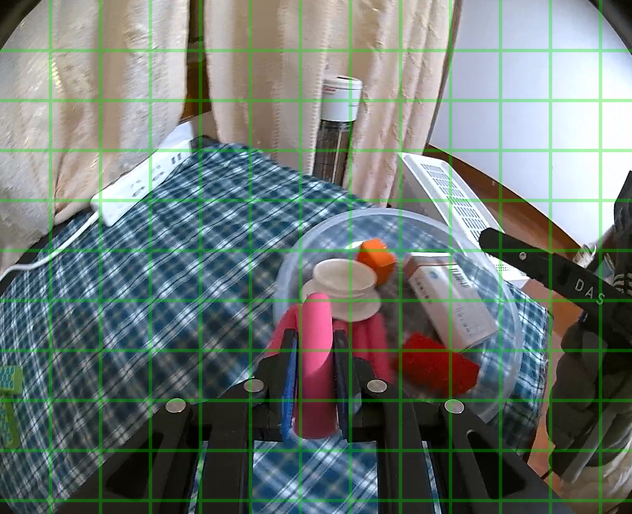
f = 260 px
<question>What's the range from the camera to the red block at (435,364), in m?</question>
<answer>Around 0.156 m.</answer>
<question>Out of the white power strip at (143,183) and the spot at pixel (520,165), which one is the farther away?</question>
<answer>The spot at pixel (520,165).</answer>
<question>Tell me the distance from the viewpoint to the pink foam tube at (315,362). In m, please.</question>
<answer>Around 0.096 m.</answer>
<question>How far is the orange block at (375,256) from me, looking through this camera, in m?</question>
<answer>Around 0.221 m.</answer>
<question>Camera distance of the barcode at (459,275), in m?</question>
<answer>Around 0.227 m.</answer>
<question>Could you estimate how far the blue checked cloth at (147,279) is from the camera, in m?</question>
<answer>Around 0.218 m.</answer>
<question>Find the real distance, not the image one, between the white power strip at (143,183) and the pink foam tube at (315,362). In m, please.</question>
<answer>Around 0.356 m.</answer>
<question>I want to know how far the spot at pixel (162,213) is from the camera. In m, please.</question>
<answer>Around 0.285 m.</answer>
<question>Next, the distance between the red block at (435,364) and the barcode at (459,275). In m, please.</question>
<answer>Around 0.108 m.</answer>
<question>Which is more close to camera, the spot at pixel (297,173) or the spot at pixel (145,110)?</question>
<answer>The spot at pixel (145,110).</answer>
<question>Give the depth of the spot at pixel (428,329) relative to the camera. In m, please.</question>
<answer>Around 0.209 m.</answer>
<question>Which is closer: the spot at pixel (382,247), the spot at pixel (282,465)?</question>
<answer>The spot at pixel (282,465).</answer>
